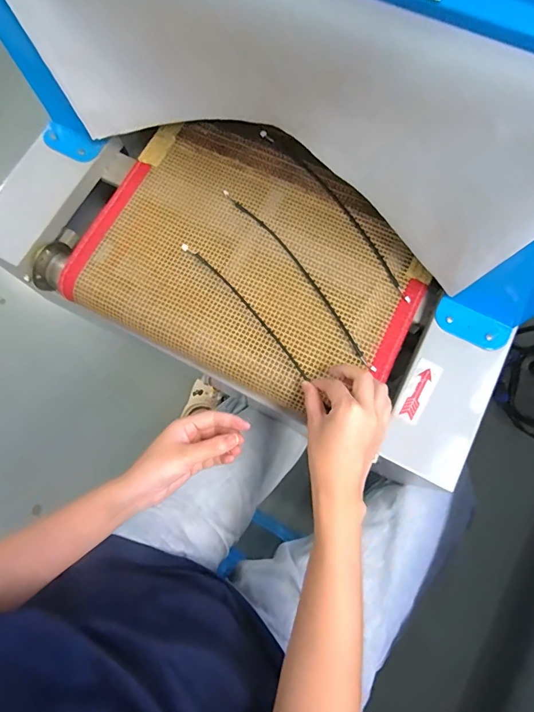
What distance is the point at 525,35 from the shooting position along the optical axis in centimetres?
19.2

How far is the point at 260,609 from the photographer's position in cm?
46.5

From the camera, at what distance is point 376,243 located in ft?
1.56

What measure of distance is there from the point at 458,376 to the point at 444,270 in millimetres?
111

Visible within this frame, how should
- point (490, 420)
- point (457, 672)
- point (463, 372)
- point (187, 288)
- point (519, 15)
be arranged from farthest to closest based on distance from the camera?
point (490, 420), point (457, 672), point (187, 288), point (463, 372), point (519, 15)

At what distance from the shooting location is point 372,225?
1.569 feet

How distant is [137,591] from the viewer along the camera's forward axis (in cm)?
39.1

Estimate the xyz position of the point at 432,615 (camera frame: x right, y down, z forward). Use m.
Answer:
(0.429, 0.673, 1.052)

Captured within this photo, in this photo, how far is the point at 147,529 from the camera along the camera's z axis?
0.47 meters

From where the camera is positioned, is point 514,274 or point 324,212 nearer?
point 514,274

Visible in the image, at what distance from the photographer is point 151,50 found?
14.08 inches

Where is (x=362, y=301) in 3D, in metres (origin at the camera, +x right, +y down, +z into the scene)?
(0.108, -0.061, 0.457)

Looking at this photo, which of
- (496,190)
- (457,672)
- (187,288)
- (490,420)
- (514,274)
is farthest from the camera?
(490,420)

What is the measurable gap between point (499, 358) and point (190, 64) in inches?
16.26

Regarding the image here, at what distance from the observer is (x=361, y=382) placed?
0.37 m

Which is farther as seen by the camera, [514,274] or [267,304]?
[267,304]

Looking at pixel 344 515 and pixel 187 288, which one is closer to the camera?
pixel 344 515

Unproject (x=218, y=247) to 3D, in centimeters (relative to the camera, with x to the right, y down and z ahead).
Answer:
(-5.9, -13.0, 48.6)

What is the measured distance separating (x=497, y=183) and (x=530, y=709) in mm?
1057

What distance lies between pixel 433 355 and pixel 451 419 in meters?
0.07

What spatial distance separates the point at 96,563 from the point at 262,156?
0.50m

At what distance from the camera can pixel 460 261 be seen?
38.3 centimetres

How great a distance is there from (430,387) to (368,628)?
0.28 metres
